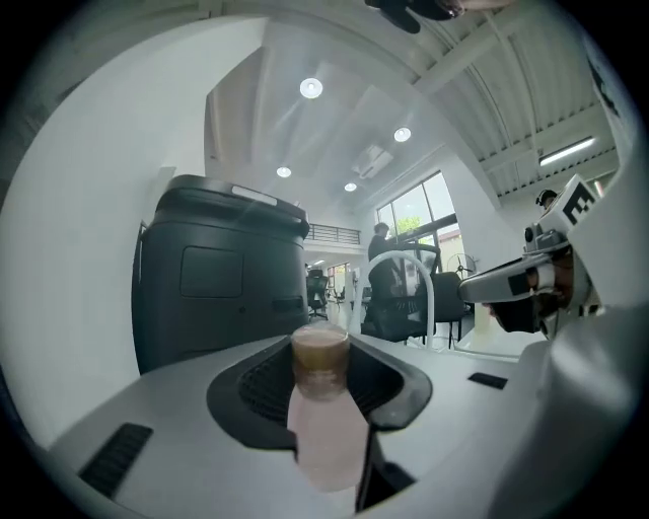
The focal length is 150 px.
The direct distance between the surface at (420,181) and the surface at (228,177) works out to 26 feet.
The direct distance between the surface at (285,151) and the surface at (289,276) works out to 21 feet.
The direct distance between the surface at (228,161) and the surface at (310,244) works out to 16 feet.
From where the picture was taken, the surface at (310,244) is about 21 feet away.
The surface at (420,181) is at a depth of 16 feet.
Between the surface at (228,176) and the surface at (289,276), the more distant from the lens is the surface at (228,176).
